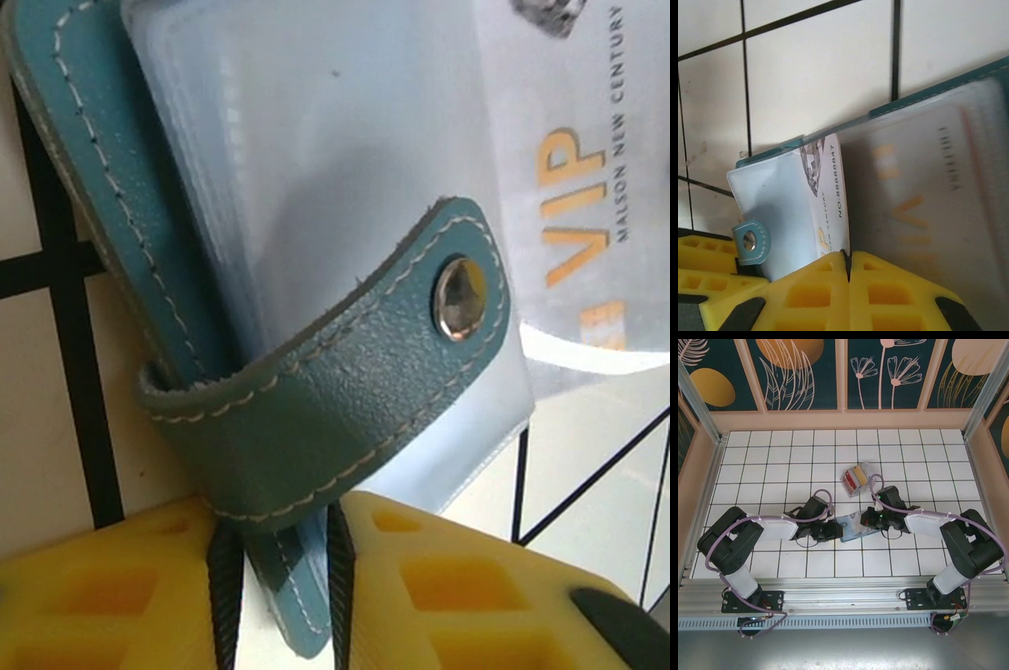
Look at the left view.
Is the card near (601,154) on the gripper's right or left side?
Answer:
right
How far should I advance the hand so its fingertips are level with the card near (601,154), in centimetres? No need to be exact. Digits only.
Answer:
3
